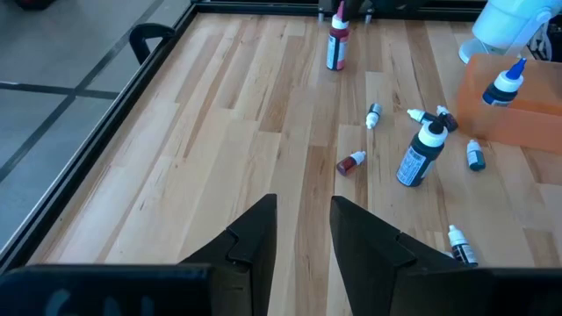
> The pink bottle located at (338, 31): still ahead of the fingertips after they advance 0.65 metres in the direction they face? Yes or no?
No
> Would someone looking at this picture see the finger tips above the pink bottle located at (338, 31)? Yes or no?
No
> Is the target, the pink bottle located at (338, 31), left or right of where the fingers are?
Right
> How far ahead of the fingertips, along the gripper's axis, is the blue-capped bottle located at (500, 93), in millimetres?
Approx. 277 millimetres
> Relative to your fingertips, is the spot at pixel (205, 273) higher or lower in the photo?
Lower
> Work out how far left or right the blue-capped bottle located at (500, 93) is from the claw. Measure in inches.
10.7 inches to the right
